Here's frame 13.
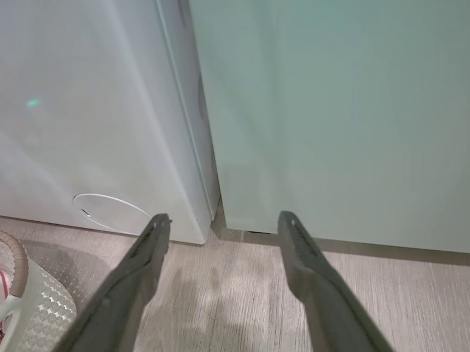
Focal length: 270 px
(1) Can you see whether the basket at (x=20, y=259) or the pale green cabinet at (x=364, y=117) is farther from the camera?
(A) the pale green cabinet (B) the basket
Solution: B
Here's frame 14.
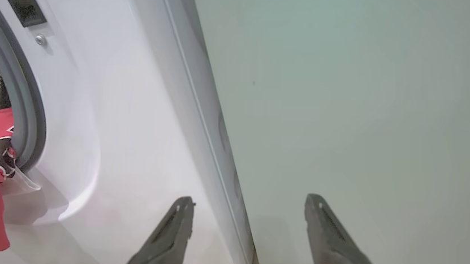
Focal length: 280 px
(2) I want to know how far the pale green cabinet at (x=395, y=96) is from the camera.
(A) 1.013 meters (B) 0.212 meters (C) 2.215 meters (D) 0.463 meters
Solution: B
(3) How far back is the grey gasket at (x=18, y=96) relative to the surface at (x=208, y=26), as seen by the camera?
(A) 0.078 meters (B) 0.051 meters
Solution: A
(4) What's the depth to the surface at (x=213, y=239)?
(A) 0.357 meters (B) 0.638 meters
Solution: A
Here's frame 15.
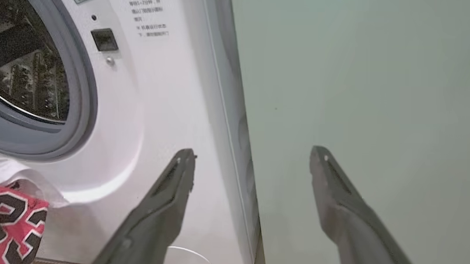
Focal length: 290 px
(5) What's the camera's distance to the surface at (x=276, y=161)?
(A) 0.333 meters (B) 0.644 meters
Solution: A
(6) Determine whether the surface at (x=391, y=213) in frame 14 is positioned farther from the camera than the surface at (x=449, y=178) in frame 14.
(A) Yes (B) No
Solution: A
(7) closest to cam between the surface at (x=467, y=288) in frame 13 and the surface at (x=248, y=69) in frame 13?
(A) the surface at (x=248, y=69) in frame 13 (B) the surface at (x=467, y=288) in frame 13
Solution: A
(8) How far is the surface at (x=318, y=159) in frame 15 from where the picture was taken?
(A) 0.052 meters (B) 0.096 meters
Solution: B
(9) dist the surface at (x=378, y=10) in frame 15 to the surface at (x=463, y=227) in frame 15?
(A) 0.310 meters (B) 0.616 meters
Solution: A
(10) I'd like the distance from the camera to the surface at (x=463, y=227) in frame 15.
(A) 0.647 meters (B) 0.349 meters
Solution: B
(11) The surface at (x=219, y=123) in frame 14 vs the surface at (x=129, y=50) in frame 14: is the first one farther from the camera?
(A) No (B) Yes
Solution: B
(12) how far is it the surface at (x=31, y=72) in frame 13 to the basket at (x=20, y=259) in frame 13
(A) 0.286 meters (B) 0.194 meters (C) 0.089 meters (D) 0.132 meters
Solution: B
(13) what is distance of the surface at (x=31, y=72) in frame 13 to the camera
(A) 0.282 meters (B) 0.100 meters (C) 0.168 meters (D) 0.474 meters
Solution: C
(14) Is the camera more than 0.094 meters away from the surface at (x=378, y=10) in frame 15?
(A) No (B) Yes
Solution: B
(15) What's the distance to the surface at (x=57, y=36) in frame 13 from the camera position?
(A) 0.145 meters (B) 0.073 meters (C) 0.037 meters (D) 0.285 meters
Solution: A
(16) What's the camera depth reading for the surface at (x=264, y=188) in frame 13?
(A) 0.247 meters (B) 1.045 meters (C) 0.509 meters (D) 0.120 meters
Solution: A
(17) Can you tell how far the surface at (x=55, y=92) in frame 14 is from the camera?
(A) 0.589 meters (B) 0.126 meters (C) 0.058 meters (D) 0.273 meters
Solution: D
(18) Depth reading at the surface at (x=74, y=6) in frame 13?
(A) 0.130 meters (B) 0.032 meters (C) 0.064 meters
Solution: A
